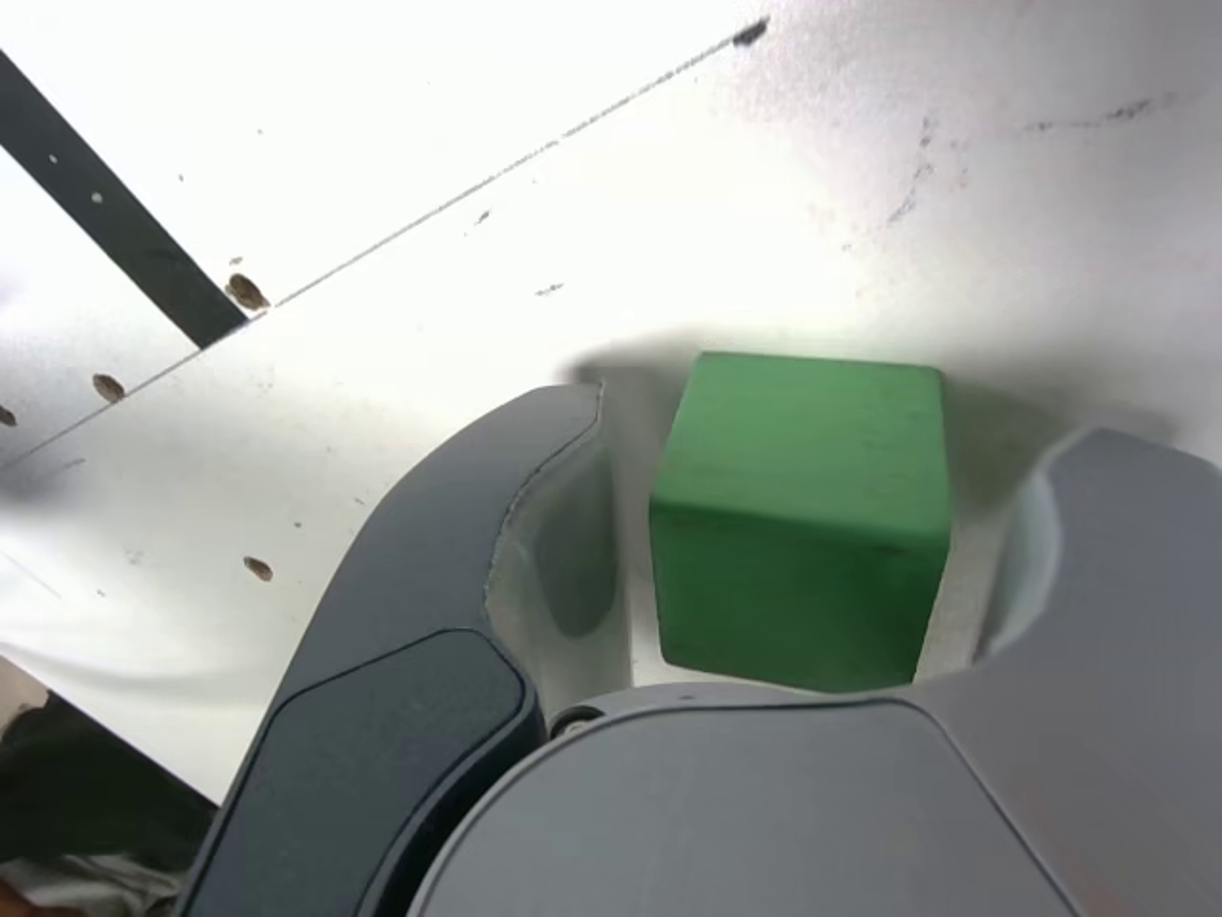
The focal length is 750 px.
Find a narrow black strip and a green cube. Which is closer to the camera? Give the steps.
Narrow black strip: pixel (113, 218), depth: about 15.1 cm
Green cube: pixel (804, 505), depth: about 10.2 cm
Comparison: 10.2 < 15.1
Answer: green cube
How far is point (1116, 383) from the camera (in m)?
0.12
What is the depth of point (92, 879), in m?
1.18
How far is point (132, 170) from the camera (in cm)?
14.2
